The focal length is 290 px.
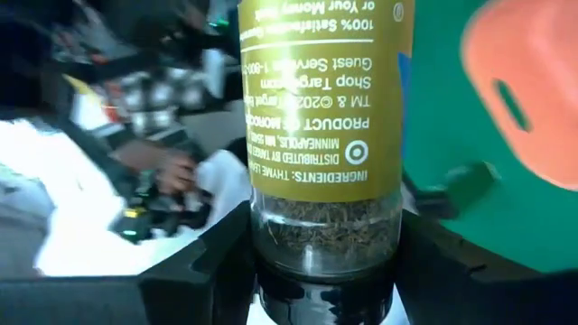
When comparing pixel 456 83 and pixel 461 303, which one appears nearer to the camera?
pixel 461 303

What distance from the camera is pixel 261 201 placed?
78 millimetres

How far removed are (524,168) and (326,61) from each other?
0.34 meters

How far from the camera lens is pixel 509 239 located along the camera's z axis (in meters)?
0.36

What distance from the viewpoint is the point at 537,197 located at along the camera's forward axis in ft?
1.02

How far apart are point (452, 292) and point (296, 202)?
4.0cm

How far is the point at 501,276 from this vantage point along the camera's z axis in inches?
2.22

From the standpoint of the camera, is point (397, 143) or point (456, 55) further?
point (456, 55)

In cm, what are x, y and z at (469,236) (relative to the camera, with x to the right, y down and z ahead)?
(25.3, 10.4, 41.2)

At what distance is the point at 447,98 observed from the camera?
1.130 ft

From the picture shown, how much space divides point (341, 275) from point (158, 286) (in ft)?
0.15

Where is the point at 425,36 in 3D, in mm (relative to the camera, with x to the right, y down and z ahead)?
(154, -146, 332)

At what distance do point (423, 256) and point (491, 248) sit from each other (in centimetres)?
40.2

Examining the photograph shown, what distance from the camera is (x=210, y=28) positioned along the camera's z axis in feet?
0.61

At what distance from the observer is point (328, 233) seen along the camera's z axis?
0.07 metres

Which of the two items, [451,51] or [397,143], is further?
[451,51]

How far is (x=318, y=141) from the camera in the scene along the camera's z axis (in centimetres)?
6.7
